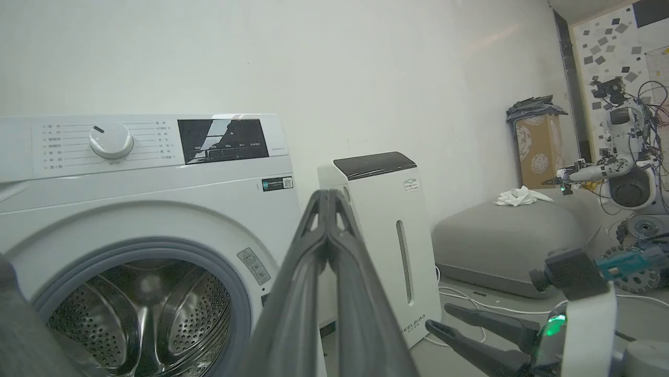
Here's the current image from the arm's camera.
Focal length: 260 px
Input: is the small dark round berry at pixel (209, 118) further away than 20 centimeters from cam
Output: I don't see any small dark round berry in this image.
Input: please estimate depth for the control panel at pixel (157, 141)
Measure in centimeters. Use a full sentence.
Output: Looking through the camera, the control panel at pixel (157, 141) is about 41.7 centimeters away.
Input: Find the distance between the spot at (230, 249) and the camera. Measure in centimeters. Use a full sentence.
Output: By my estimate, the spot at (230, 249) is 47.5 centimeters from the camera.
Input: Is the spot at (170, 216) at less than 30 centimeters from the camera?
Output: nope
